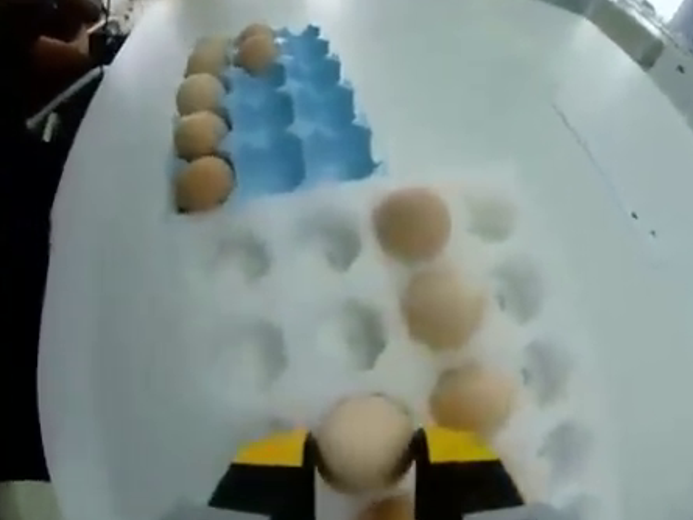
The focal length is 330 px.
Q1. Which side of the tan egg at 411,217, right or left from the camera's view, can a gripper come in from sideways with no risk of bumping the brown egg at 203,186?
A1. Right

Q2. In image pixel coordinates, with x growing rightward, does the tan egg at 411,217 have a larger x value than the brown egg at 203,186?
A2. Yes

